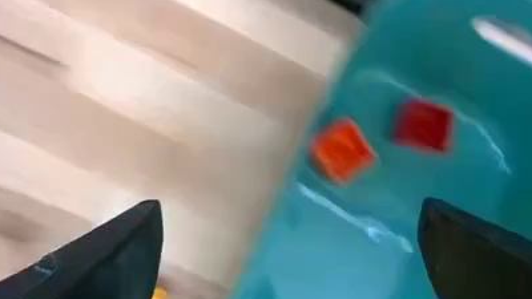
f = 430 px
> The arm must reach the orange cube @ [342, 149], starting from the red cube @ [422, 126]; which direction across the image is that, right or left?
Left.
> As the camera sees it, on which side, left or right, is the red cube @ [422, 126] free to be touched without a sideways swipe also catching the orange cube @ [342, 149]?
Right.
